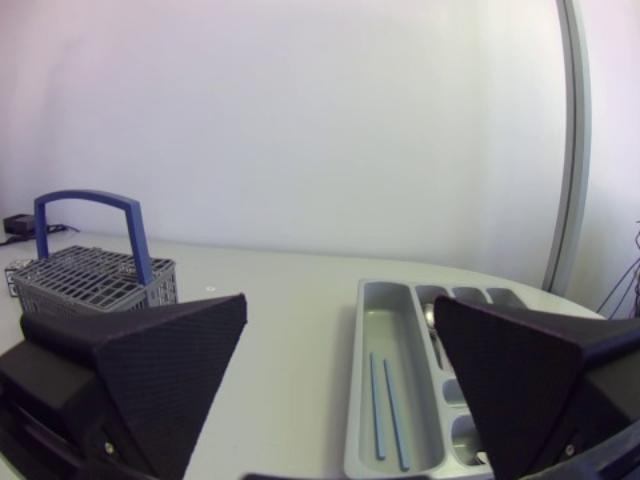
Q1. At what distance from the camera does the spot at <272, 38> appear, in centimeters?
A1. 68 cm.

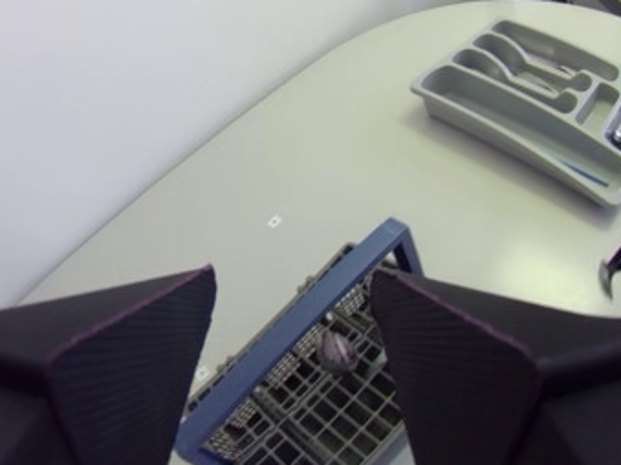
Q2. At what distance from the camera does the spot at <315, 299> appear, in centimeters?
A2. 25 cm.

